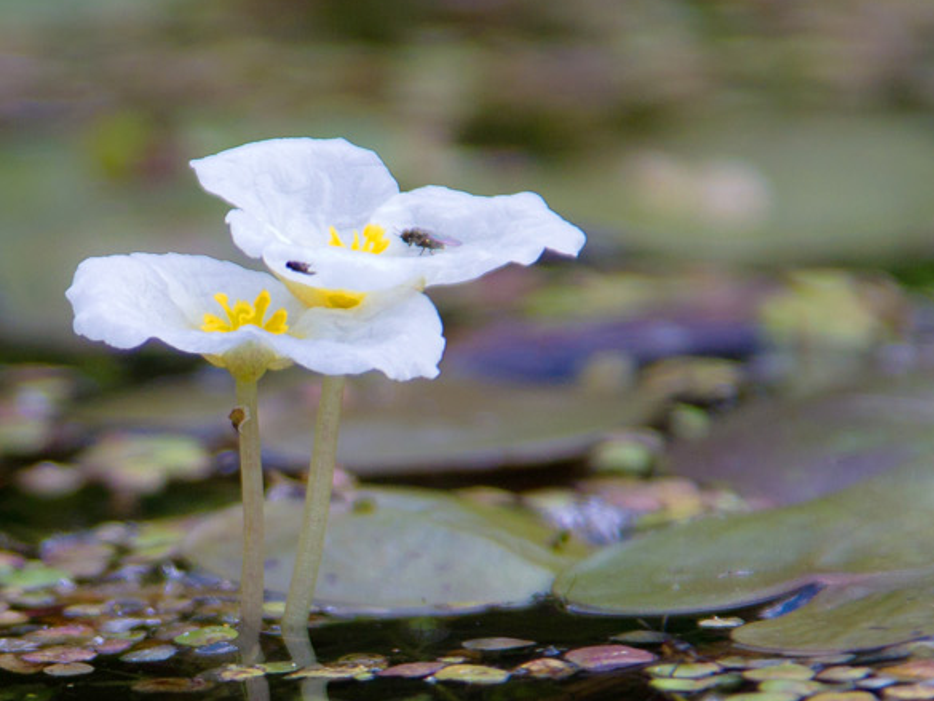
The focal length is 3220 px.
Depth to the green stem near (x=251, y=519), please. roughly 21.8 centimeters
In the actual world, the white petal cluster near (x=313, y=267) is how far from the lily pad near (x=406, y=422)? roughly 7.2 centimeters
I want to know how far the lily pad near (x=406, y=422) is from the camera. roughly 27.2 centimeters
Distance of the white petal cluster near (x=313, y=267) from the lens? roughly 20.1 centimeters
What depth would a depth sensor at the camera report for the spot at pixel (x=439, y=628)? roughly 22.7 centimeters
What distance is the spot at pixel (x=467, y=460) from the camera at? roughly 26.3 centimeters
